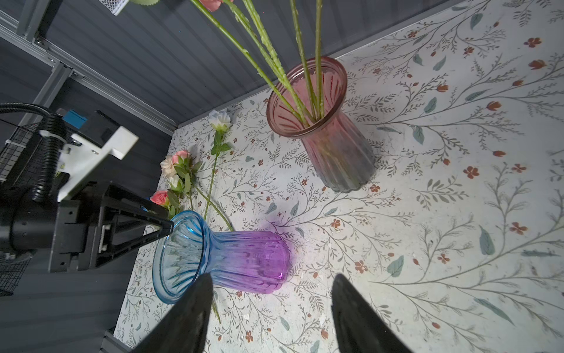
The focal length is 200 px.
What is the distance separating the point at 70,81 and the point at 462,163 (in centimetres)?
104.8

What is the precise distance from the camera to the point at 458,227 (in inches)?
10.81

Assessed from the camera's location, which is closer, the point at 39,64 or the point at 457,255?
the point at 457,255

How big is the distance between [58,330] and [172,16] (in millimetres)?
863

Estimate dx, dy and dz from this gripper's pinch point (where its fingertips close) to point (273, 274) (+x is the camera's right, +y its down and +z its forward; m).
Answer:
(0.003, 0.116, 0.250)

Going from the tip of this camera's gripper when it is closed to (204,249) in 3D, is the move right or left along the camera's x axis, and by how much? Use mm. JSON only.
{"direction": "left", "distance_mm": 74}

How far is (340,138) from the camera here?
0.851 ft

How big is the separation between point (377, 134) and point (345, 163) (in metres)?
0.142

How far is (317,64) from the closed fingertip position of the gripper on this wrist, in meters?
0.211

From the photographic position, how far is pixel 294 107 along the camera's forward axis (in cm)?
26.0

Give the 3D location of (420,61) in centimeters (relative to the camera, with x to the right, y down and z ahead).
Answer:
(29.0, -20.2, 38.5)

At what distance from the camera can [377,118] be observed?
1.292 ft

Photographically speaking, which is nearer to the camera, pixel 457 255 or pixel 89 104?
pixel 457 255

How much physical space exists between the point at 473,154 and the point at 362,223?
0.607 feet

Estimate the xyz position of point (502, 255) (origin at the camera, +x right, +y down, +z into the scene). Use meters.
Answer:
(0.287, 0.096, 0.245)

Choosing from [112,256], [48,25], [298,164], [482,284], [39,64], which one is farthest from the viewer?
[39,64]

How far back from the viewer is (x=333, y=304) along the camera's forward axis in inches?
3.68

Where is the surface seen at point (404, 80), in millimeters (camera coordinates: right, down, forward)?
(262, -169, 390)

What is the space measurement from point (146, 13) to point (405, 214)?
70.8 centimetres

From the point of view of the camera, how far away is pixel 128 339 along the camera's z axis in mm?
565

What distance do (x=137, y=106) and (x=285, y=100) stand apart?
802 millimetres

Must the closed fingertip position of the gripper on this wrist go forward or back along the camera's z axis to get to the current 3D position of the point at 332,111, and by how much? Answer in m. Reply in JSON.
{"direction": "forward", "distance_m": 0.101}

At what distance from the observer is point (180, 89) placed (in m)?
0.726

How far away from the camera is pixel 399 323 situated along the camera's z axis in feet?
0.900

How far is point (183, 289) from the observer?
0.243 meters

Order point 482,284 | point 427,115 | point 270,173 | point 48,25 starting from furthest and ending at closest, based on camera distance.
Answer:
point 48,25
point 270,173
point 427,115
point 482,284

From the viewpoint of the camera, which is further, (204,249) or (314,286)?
(314,286)
